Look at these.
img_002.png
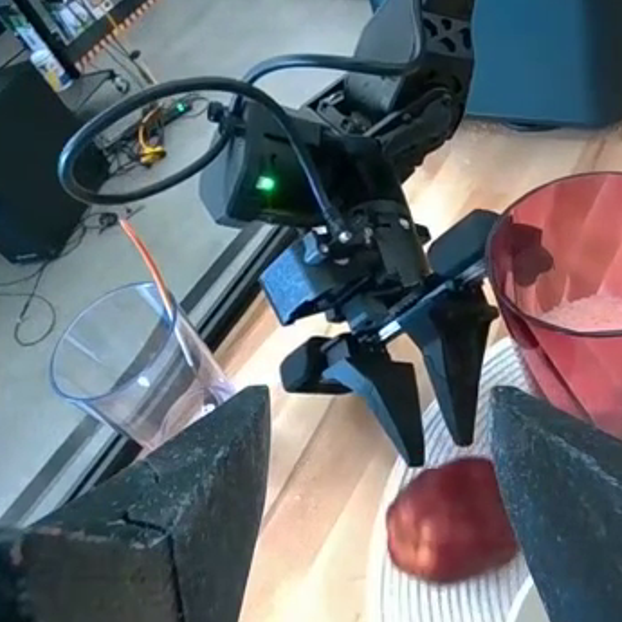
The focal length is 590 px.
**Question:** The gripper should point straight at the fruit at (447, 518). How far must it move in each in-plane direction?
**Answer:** The move is 4.8 centimetres to the right and 13.9 centimetres down.

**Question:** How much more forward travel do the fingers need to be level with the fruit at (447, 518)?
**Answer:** Estimated 13.8 centimetres.

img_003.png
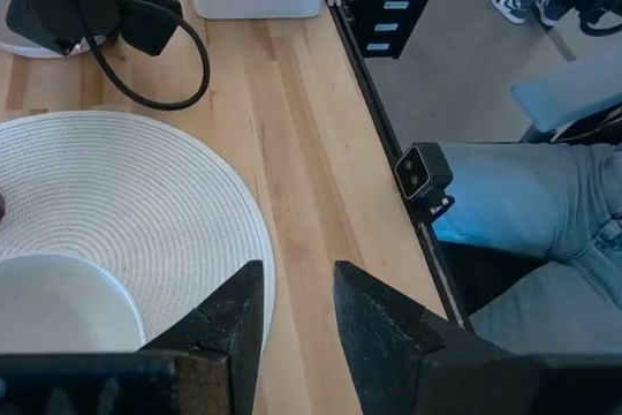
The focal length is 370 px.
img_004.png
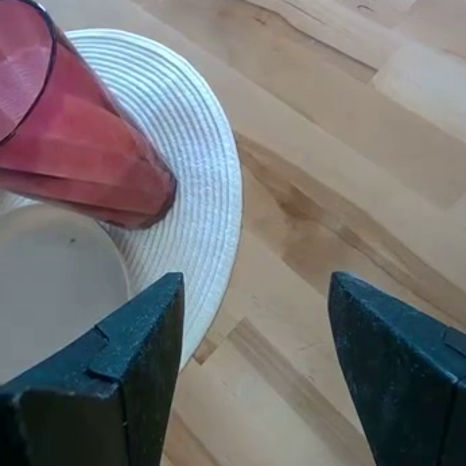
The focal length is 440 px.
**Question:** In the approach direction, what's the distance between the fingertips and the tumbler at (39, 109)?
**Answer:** The tumbler at (39, 109) is 9.5 centimetres ahead.

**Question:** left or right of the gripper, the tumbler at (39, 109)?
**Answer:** Left, as far as I can tell.

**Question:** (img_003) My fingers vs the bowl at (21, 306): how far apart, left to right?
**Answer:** 20.9 centimetres to the left, more or less.

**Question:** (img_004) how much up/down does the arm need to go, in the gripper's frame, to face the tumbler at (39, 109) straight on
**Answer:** 3.6 centimetres up.

